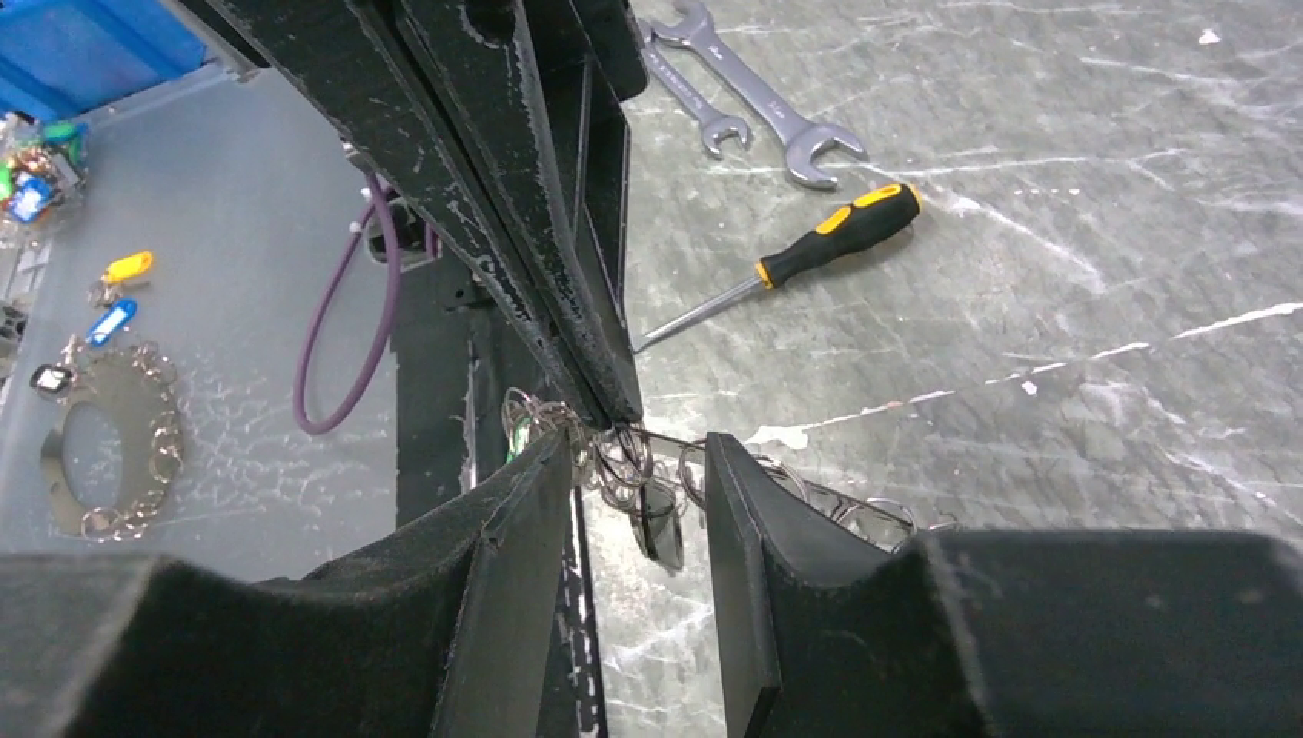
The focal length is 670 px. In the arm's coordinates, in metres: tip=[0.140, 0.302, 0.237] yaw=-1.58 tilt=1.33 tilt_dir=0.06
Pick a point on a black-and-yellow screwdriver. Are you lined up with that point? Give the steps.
Black-and-yellow screwdriver: at (865, 222)
Where the gripper would land, going straight down: (637, 449)
Error right in the picture ≈ 0.074 m
Error up in the picture ≈ 0.195 m
Picture right, in the arm's axes = (cos(yaw), sin(yaw)) = (cos(-1.58), sin(-1.58)) = (-0.009, -1.000)
Picture up, in the arm's axes = (-sin(yaw), cos(yaw)) = (1.000, -0.009)
Move = error right × picture right + error up × picture up = 0.074 × (-0.009, -1.000) + 0.195 × (1.000, -0.009) = (0.194, -0.076) m
Goal = tip + move = (0.140, 0.302) + (0.194, -0.076) = (0.334, 0.226) m
Distance to move = √(0.194² + (-0.076)²) = 0.208 m
Lined up (within 0.02 m)? 0.208 ≥ 0.02, so no
